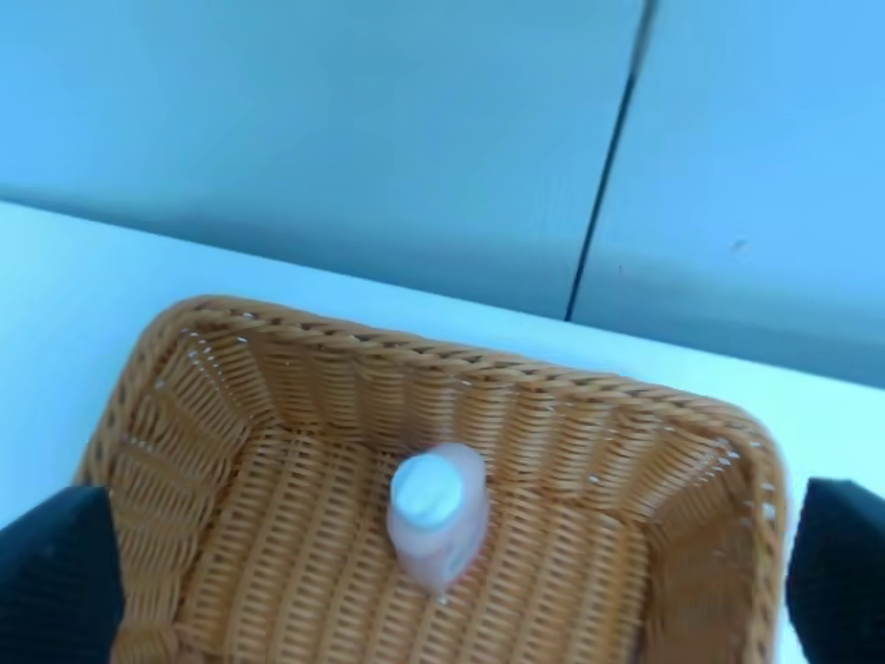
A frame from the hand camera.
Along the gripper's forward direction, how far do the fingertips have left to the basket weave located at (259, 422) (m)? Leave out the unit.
0.298
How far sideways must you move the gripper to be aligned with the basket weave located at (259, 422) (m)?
left 0.100
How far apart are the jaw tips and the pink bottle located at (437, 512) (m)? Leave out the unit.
0.204
